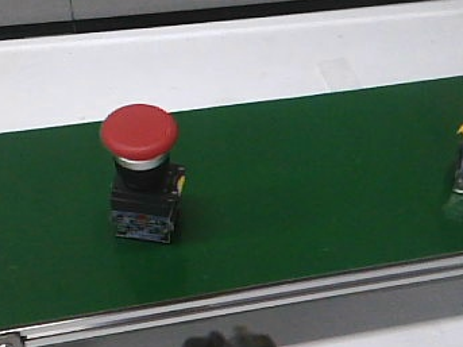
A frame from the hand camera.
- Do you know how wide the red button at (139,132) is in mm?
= 38
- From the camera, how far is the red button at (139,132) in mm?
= 329
